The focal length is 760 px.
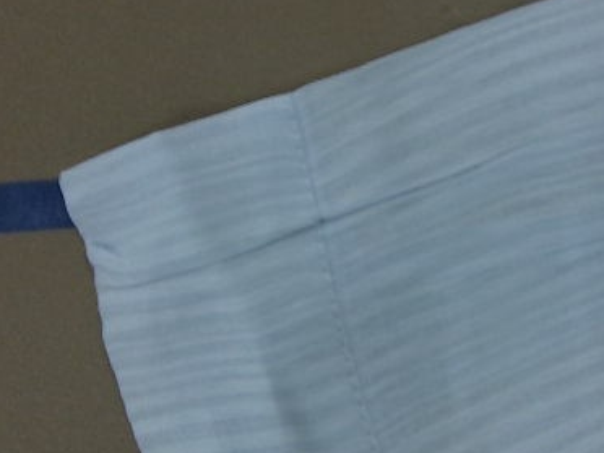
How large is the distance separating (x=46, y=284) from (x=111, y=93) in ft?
0.134

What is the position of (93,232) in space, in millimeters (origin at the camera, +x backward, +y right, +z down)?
(-156, -41, 1)

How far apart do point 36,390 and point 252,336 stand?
4.5cm

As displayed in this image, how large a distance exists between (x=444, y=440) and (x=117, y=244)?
0.079m

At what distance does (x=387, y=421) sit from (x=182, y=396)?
4.3cm

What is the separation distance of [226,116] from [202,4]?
2.3cm

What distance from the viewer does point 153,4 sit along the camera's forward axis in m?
0.153

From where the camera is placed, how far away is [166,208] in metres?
0.155

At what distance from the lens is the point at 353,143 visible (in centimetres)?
15.3

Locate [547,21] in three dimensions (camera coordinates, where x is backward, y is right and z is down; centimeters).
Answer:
(-15.0, 5.0, -4.2)

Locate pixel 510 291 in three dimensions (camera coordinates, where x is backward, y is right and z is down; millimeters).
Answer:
(-154, 43, 14)

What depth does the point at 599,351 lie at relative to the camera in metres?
0.155

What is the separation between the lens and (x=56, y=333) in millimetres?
160

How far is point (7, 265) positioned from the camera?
159 mm

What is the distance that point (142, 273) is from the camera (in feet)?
0.513

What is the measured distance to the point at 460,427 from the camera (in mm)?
157

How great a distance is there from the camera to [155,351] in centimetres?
15.8
